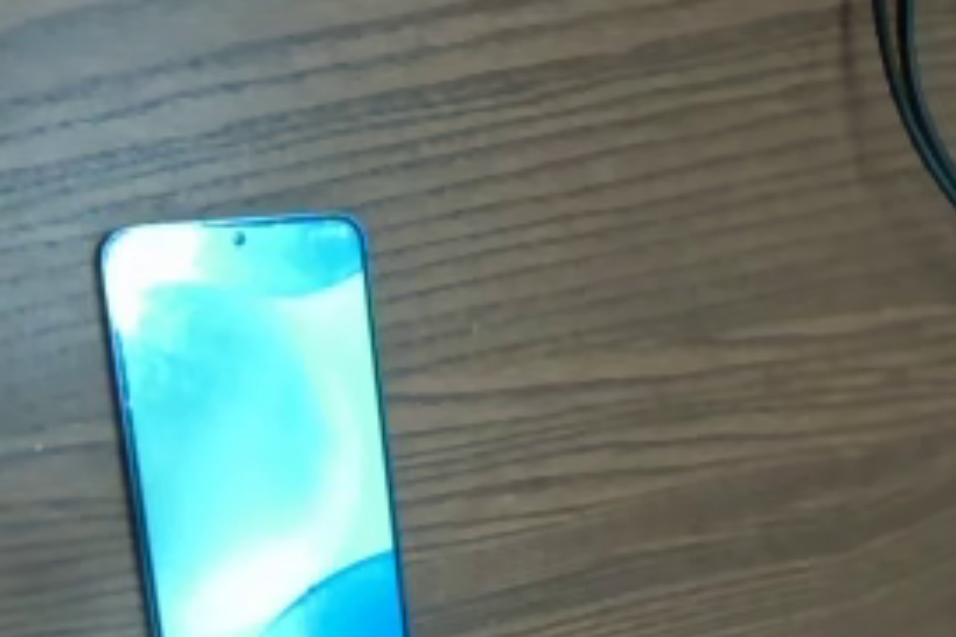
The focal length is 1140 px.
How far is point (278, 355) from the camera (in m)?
0.323
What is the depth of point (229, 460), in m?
0.319
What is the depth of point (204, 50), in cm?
31.6
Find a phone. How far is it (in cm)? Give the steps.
Location: (236, 295)
Edge pixels: (135, 508), (385, 480)
Apparent span = sqrt((385 - 135)**2 + (508 - 480)**2) = 252 px
Real span ~ 7.2 cm
Distance = focal length * real span / apparent span = 1140 * 7.2 / 252 = 32.6 cm
